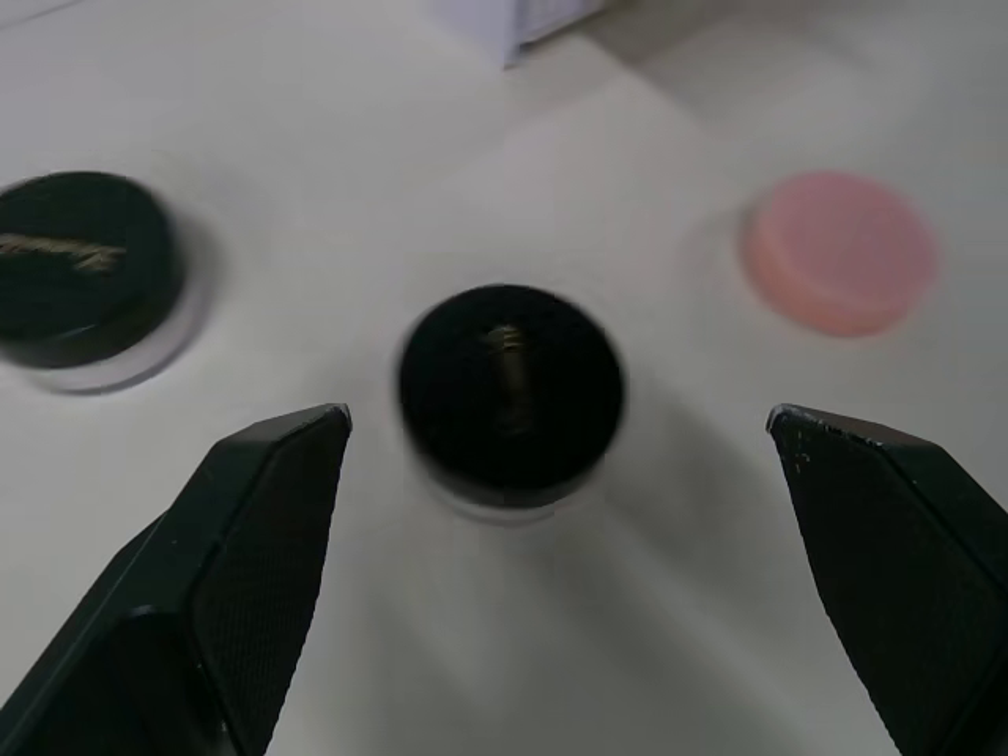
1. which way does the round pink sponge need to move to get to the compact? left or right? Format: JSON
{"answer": "left"}
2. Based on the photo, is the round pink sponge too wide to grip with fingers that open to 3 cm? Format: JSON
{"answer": true}
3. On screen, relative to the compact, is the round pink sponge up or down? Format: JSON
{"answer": "up"}
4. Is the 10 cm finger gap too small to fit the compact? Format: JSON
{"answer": false}
